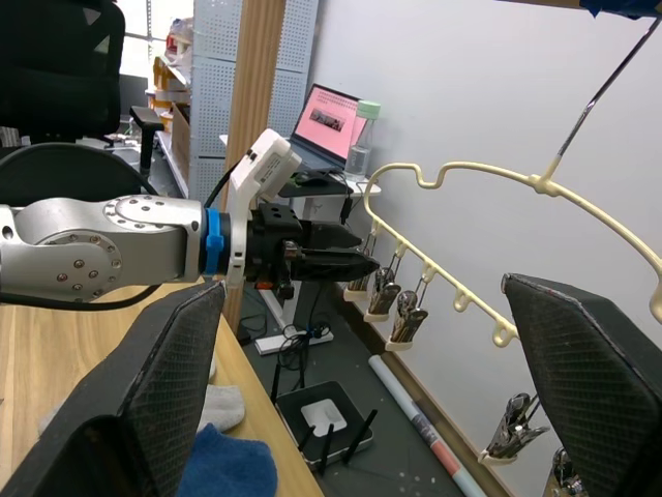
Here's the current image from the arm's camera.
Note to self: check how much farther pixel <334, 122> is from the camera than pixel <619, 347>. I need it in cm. Around 135.2cm, I think.
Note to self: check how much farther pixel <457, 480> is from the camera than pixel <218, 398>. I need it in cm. Around 72.2cm, I think.
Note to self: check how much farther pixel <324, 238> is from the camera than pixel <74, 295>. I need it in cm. Around 8.1cm, I think.
